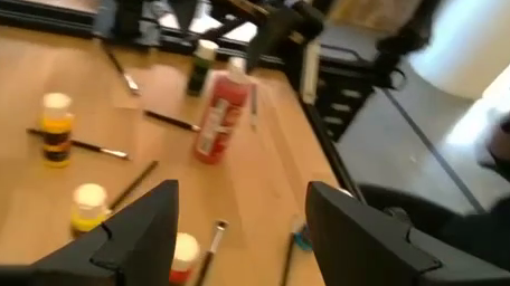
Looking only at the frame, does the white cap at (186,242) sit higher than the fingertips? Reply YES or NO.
NO.
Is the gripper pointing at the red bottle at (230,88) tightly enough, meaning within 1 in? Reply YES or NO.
NO
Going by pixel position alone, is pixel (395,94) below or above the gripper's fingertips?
Pixel (395,94) appears above the gripper's fingertips in the image.
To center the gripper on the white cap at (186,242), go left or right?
Horizontally, the white cap at (186,242) is offset from the gripper to the left.
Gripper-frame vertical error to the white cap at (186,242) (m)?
The TCP, moving up or down in gripper coordinates to center on the white cap at (186,242), needs to go 0.147 m down.
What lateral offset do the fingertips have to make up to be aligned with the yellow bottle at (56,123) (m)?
The lateral move that lines the hand up with the yellow bottle at (56,123) is 0.186 m to the left.
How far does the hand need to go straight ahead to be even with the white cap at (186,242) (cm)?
The approach depth from the fingertips to the white cap at (186,242) is about 17.3 cm.
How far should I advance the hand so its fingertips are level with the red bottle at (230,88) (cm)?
Depth-wise, along the approach, the red bottle at (230,88) lies in front of the fingers by 35.3 cm.
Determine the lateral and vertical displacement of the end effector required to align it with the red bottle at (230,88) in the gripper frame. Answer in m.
The alignment correction needed for the red bottle at (230,88) in the gripper's frame is 0.017 m to the right and 0.048 m down.
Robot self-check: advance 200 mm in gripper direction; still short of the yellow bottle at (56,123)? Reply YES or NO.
YES
